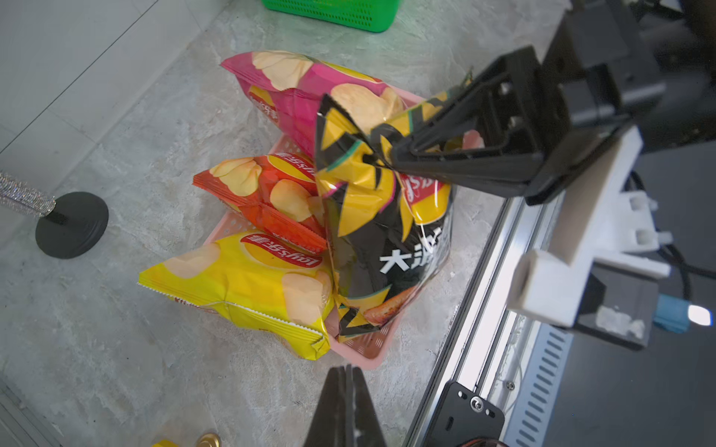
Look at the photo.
the spot at pixel (217, 81) observed depth = 20 inches
the spot at pixel (412, 262) depth from viewpoint = 7 inches
camera depth of the spot at pixel (180, 81) = 20 inches
farther object (the spot at pixel (392, 102) | the spot at pixel (341, 32)) = the spot at pixel (341, 32)
